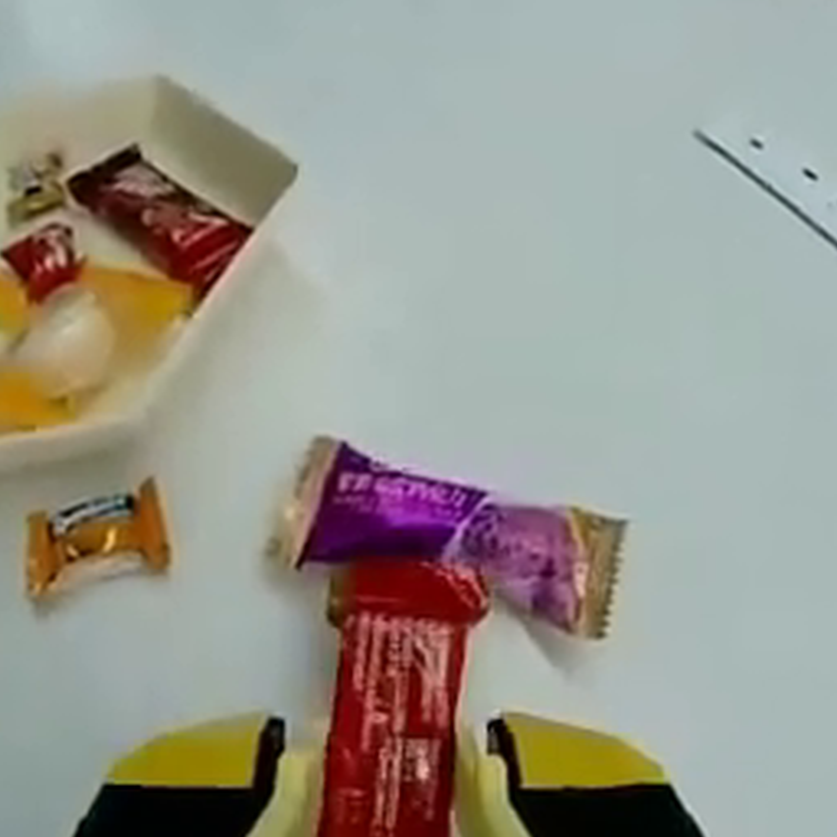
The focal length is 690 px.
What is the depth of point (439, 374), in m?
0.220
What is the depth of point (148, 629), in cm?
16.7
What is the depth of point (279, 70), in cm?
34.6
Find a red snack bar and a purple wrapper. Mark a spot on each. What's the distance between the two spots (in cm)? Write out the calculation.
Red snack bar: pixel (407, 616), depth ≈ 14.3 cm
Purple wrapper: pixel (550, 557), depth ≈ 16.7 cm
Gap across the image ≈ 3.7 cm
Depth gap = 16.7 - 14.3 = 2.4 cm
Straight-line distance = sqrt(gap across the image^2 + depth gap^2) = sqrt(3.7^2 + 2.4^2) = 4.4 cm
